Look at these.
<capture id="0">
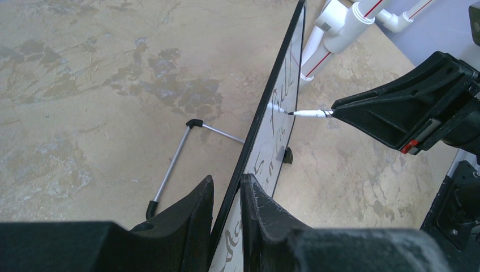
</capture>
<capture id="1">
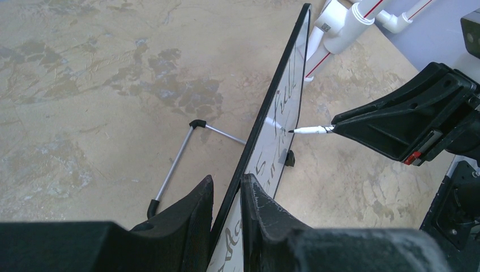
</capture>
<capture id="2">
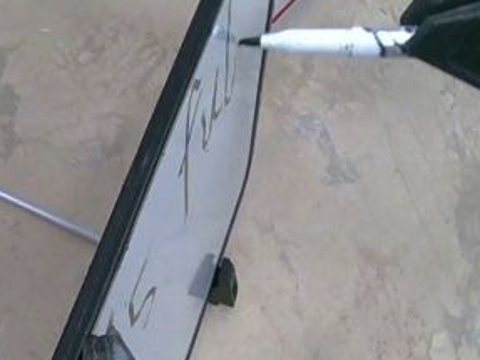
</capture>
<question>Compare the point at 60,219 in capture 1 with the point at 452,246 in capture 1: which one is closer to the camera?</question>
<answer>the point at 60,219 in capture 1</answer>
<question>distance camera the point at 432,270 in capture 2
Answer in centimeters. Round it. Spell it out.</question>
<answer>fifty centimetres</answer>
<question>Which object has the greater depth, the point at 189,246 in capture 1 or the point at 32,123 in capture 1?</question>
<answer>the point at 32,123 in capture 1</answer>
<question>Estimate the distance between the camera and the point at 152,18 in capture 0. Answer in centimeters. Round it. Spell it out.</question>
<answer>forty-two centimetres</answer>
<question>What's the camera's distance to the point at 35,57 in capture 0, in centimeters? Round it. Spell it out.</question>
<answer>thirty-three centimetres</answer>
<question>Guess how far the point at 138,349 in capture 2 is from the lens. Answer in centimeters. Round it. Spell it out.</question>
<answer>twenty-one centimetres</answer>
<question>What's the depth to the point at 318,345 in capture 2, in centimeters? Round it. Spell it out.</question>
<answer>forty-three centimetres</answer>
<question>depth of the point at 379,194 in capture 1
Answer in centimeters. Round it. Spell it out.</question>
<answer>forty-four centimetres</answer>
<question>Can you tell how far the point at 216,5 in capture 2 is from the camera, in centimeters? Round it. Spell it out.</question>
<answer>twenty centimetres</answer>
